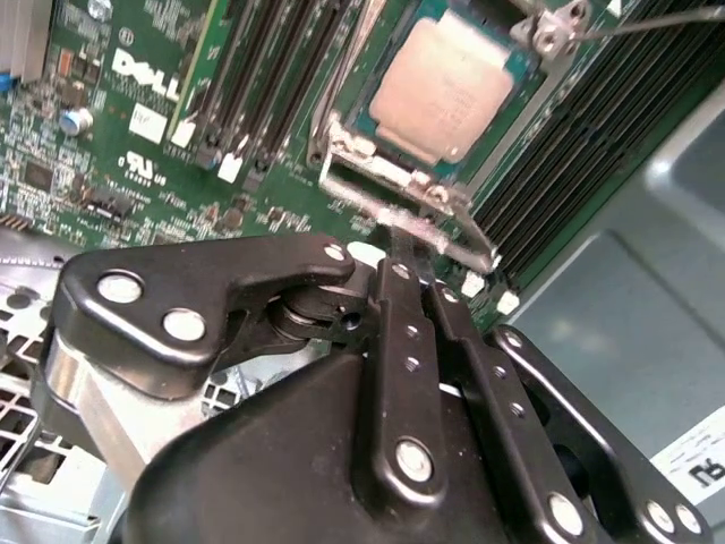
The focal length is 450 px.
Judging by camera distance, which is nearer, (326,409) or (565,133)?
(326,409)

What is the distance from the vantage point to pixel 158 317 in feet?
0.225

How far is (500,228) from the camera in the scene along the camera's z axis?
201mm

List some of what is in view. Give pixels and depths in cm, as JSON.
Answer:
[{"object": "cpu cover", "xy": [380, 180], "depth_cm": 18.6}, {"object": "thin locking lever rod", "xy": [647, 26], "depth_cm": 14.0}]

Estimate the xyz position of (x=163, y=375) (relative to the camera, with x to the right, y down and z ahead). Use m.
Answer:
(-0.029, 0.016, 0.066)

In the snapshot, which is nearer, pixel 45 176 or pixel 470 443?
pixel 470 443

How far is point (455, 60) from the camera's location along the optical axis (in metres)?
0.159

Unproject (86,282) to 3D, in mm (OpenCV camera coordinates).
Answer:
(-42, 2, 68)

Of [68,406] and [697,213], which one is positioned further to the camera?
[697,213]

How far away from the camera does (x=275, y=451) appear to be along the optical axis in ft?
0.200

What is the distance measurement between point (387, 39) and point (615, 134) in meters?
0.099

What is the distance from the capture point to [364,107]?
0.172m

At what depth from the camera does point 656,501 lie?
0.280 ft

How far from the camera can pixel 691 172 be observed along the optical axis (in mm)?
171

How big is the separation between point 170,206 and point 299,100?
78mm

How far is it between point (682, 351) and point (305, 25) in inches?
6.57

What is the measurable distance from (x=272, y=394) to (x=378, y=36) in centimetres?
14.0

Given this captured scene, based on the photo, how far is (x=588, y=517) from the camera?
68mm
